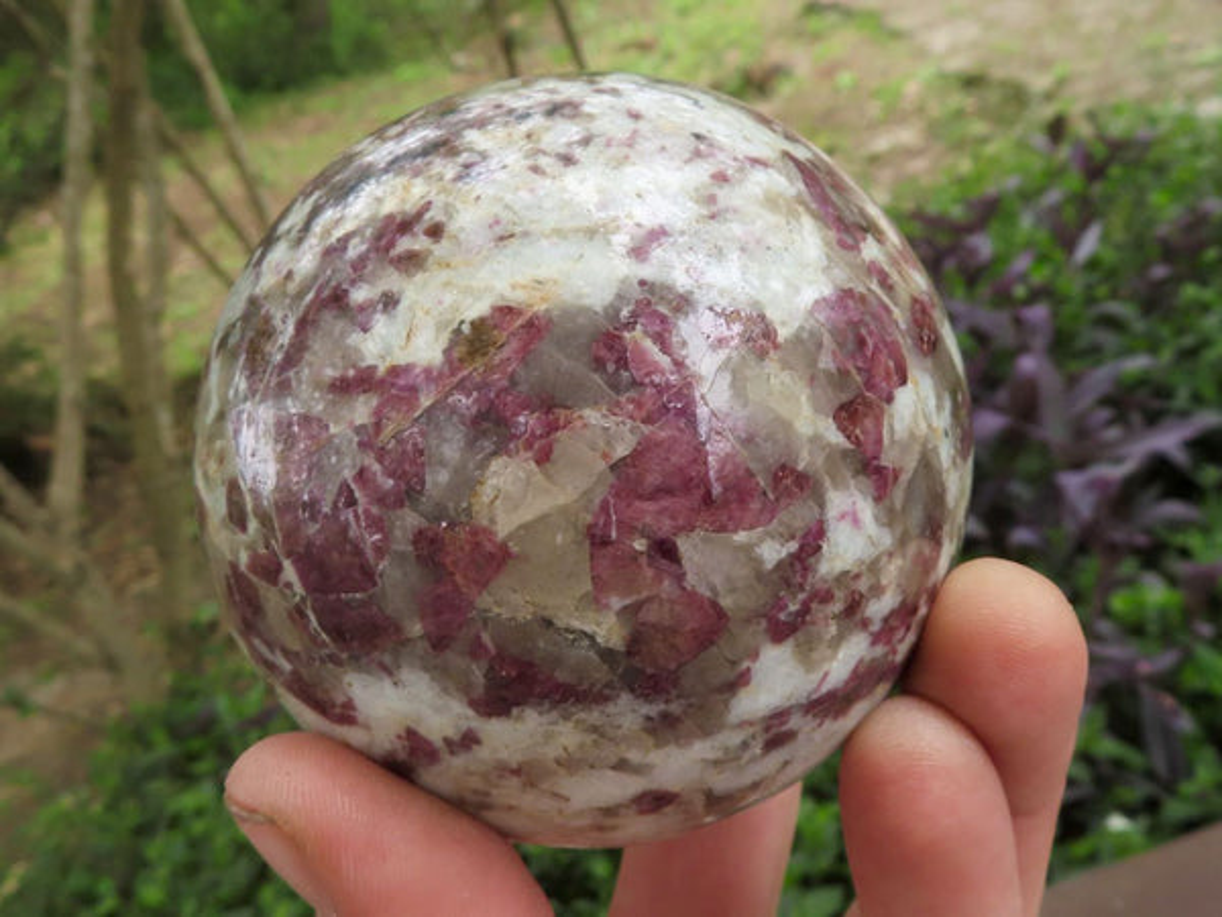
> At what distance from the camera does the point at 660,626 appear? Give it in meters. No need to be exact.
Somewhere near 0.16m.
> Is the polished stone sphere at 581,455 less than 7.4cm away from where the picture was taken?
No
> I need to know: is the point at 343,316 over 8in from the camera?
No
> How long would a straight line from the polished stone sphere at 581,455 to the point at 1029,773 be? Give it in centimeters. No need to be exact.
My estimate is 7cm.
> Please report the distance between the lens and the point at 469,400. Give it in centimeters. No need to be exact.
Looks like 16cm.
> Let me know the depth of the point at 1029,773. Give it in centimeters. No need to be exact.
I'd estimate 20cm.
